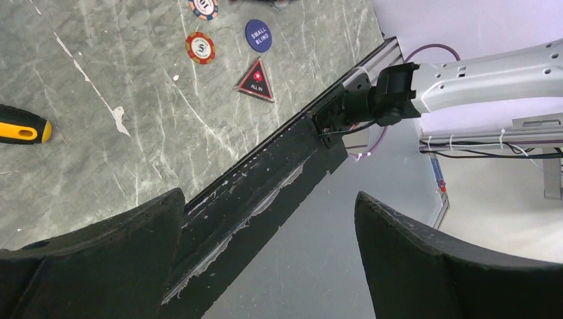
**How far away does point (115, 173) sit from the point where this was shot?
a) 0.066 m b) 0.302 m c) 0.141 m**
b

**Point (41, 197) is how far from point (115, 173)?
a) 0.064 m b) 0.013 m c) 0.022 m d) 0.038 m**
a

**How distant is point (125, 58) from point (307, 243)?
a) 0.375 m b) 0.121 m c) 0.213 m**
a

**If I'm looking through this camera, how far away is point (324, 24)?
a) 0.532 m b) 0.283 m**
a

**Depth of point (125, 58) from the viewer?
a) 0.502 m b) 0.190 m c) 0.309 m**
c

